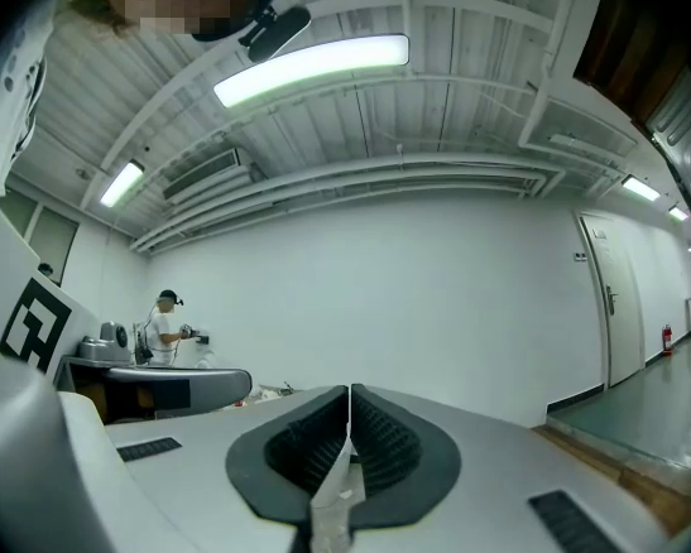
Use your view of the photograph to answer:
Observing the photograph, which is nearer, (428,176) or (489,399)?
(489,399)

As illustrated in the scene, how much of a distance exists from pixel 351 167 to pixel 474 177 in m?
1.258

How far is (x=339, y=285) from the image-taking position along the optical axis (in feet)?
5.857

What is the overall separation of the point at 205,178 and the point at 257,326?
1.690 meters

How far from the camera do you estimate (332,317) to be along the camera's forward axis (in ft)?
5.610

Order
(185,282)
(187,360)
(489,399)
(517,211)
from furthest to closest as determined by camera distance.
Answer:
(185,282) → (187,360) → (517,211) → (489,399)

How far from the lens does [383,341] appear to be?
1.551 meters

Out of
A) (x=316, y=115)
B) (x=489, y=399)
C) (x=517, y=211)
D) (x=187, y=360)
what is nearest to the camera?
(x=489, y=399)

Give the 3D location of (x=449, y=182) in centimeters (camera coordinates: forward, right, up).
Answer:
(168.3, 102.1, 95.5)

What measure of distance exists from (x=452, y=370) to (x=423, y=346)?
325 millimetres

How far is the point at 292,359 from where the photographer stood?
5.503 feet

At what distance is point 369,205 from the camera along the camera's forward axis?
6.476 feet

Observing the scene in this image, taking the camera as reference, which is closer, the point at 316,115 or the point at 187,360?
the point at 316,115

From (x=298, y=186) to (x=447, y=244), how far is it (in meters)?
1.555

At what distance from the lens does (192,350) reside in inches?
77.91

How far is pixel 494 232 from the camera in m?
1.590

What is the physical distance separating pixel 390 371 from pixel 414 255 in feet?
3.465

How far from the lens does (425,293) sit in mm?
1588

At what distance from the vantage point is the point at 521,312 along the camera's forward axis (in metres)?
1.331

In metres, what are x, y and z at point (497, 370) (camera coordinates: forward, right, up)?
(1.248, 1.292, -0.780)

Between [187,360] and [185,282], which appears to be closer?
[187,360]

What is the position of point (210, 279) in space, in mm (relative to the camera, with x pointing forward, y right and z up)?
(2215, -1767, -16)

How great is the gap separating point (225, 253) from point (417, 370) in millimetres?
2568
